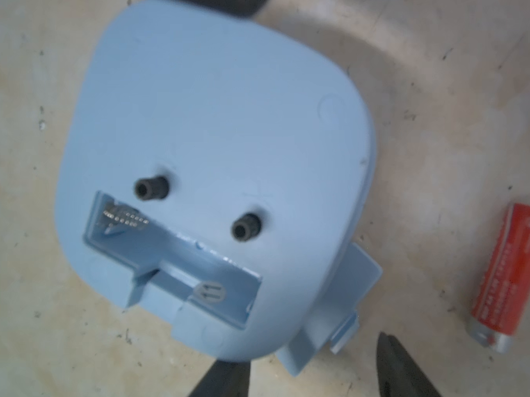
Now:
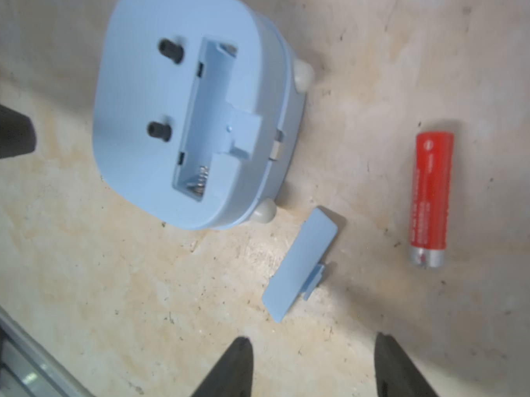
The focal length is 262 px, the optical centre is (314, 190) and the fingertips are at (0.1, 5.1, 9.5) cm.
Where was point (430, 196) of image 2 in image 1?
[518, 277]
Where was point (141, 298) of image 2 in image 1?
[84, 304]
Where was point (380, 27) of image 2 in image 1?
[494, 63]
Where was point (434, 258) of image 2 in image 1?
[503, 343]
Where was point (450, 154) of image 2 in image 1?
out of view
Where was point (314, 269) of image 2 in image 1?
[351, 316]
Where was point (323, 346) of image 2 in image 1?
out of view
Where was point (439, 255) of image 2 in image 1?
[508, 341]
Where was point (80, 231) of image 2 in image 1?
out of view
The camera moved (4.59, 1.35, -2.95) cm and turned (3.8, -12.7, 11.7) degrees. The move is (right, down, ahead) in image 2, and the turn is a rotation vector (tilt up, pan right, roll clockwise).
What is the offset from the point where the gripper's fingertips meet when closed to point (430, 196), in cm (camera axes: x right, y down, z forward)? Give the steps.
In image 1: (518, 277)
Lens distortion: small
Corrected for the turn = (518, 277) rotated by (-3.8, 12.7, -11.7) degrees = (661, 259)
Disparity in x = 661 - 430 = 231 px
Pixels from centre = 661 - 314 = 347 px
Depth = (focal length * move right - pixels from centre * move ahead) / disparity = (262 * 4.59 - 347 * (-2.95)) / 231 = (1202.58 - (-1023.65)) / 231 = 2226.23 / 231 = 9.6 cm
Right of the camera = (x - centre x) * depth / focal length = (430 - 314) * 9.6 / 262 = 4.3 cm
Down from the camera = (y - centre y) * depth / focal length = (196 - 190) * 9.6 / 262 = 0.2 cm
From the fingertips = (right, down, depth) - fingertips = (4.3, 0.2, 9.6) - (0.1, 5.1, 9.5) = (4.2, -4.9, 0.1) cm
Between the fingers? no
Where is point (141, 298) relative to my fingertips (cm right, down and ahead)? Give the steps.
In image 1: (84, 304)
Lens distortion: small
Corrected for the turn = (84, 304) rotated by (-3.8, 12.7, -11.7) degrees = (190, 342)
Disparity in x = 190 - 141 = 49 px
Pixels from centre = 190 - 314 = -124 px
Depth = (focal length * move right - pixels from centre * move ahead) / disparity = (262 * 4.59 - (-124) * (-2.95)) / 49 = (1202.58 - 365.8) / 49 = 836.78 / 49 = 17.1 cm
Right of the camera ≈ -11.3 cm
Down from the camera ≈ 6.5 cm
From the fingertips = (right, down, depth) - fingertips = (-11.3, 6.5, 17.1) - (0.1, 5.1, 9.5) = (-11.4, 1.4, 7.6) cm
Between the fingers? no
